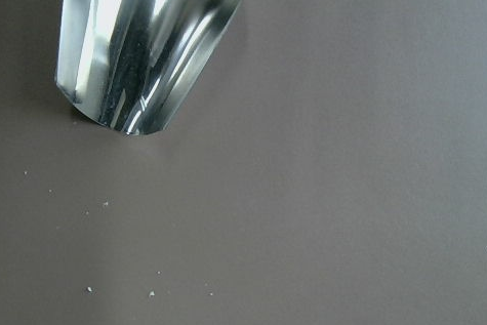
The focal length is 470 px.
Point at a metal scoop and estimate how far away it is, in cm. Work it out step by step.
Pixel: (146, 17)
Edges: (60, 30), (215, 45)
Apparent size = sqrt((215 - 60)^2 + (45 - 30)^2) = 156 px
Real size ≈ 8.8 cm
Depth = focal length * real size / apparent size = 470 * 8.8 / 156 = 26.5 cm
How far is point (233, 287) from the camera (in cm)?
30.5
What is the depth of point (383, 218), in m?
0.307
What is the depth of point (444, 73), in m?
0.302
